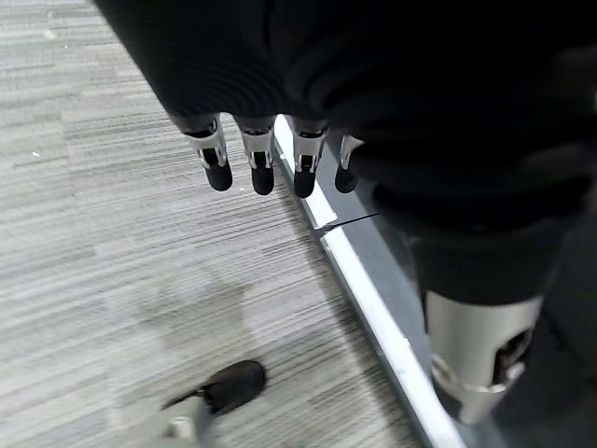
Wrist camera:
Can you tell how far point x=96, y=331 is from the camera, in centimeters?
50.6cm
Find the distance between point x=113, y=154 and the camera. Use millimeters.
666mm
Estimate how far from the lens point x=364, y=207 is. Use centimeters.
54.4cm
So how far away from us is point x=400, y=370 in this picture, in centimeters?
43.9cm
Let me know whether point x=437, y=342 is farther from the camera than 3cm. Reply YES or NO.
YES
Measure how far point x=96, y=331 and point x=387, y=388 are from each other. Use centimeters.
54.4cm
